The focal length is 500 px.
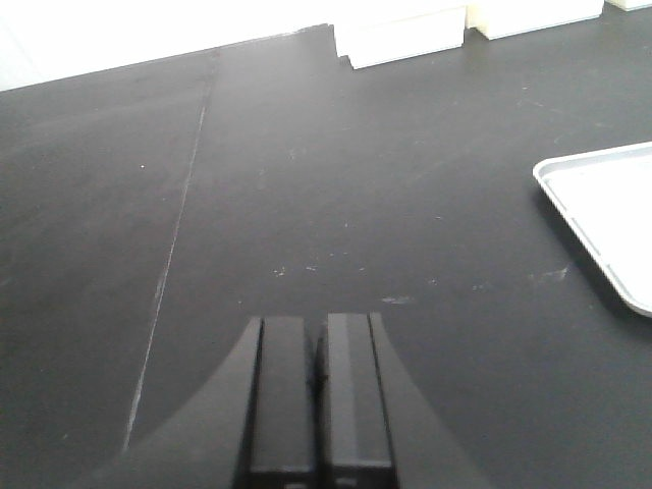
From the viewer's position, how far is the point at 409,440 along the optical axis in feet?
0.239

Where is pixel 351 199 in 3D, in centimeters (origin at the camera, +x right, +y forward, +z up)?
(2.7, 37.7, 1.8)

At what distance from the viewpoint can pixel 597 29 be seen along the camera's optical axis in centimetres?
55.1

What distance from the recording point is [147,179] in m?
0.460

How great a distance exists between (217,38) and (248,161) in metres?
0.383

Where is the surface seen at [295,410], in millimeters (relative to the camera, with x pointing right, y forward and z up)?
(-3, 84, -31)

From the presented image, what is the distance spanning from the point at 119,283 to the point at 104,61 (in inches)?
21.01

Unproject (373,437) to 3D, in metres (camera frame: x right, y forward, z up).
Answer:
(0.009, 0.075, -0.032)

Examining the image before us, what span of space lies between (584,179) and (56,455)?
0.355 m

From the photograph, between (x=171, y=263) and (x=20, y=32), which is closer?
(x=171, y=263)

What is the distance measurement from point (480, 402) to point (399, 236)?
12.6 cm

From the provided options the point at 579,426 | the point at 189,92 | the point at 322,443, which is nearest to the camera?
the point at 322,443

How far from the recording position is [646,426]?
212mm

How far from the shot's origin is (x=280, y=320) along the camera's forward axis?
0.354 feet

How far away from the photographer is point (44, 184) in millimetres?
486

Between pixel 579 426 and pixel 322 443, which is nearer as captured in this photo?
pixel 322 443

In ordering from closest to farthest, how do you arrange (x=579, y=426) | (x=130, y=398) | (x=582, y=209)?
(x=579, y=426) < (x=130, y=398) < (x=582, y=209)

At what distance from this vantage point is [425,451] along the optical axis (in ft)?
0.231

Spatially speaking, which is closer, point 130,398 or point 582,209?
point 130,398

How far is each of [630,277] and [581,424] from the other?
9.5 cm

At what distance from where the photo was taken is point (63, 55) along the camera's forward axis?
74.8cm

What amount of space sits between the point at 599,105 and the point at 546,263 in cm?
20.6

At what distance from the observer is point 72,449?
25.0 centimetres
